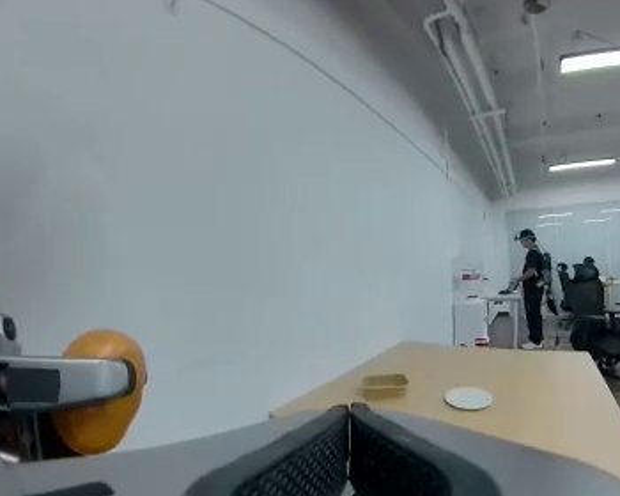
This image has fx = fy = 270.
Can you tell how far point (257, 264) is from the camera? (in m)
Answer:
0.81
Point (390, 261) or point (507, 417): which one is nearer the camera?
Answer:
point (507, 417)
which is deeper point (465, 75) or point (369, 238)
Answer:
point (465, 75)
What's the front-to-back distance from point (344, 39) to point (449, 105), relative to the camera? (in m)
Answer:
1.41
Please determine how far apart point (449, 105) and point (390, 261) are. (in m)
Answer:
2.45
